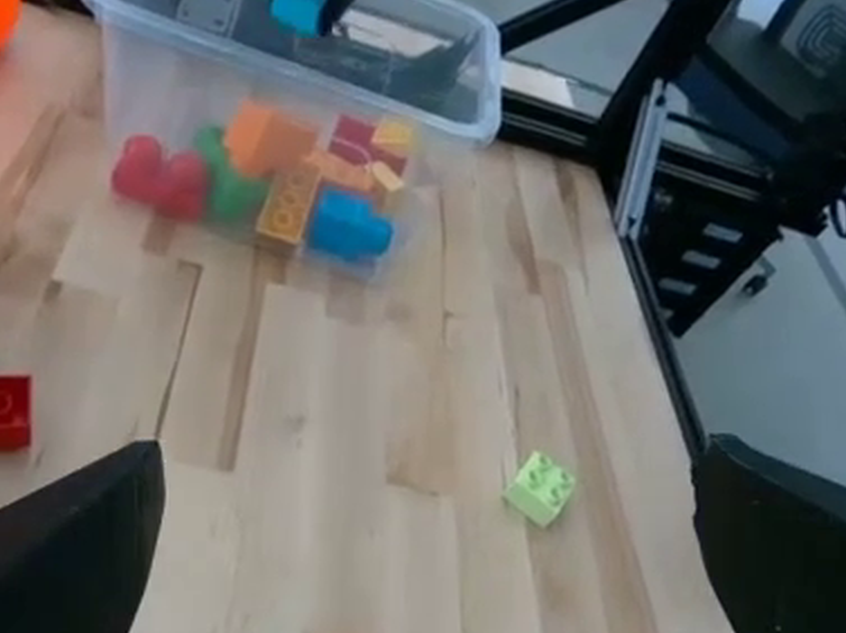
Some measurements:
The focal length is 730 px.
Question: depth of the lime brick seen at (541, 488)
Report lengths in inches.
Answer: Approx. 17.1 in

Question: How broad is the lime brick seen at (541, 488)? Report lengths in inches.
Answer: Approx. 1.3 in

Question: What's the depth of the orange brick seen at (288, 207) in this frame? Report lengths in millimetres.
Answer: Approx. 506 mm

